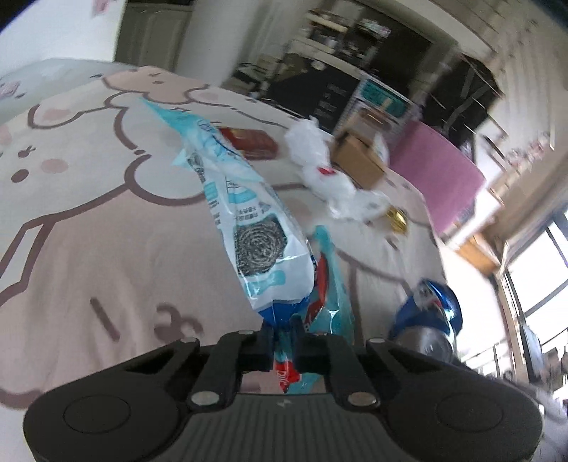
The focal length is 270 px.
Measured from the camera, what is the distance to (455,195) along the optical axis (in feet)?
5.296

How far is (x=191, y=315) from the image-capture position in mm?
178

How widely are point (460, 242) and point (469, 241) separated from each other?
0.093m

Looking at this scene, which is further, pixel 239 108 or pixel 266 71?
pixel 266 71

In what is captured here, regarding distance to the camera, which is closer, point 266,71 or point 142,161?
point 142,161

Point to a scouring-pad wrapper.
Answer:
(248, 227)

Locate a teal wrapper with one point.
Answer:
[334, 301]

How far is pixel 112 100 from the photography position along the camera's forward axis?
12.25 inches

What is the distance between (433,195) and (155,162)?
1900 mm

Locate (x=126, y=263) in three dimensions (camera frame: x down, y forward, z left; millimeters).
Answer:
(4, 179, 122)

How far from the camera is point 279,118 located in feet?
1.498

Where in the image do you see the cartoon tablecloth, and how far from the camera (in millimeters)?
(71, 220), 176 millimeters

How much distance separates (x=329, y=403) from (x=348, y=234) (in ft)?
0.872

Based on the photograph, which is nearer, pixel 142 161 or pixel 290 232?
pixel 290 232

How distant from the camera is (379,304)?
257 mm

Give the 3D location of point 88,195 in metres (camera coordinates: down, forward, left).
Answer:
(-0.061, 0.198, 0.189)

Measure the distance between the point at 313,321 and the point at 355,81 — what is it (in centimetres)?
193.6

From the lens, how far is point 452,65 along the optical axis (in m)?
1.115

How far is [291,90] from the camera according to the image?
1.693 m

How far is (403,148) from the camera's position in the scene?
1.536m
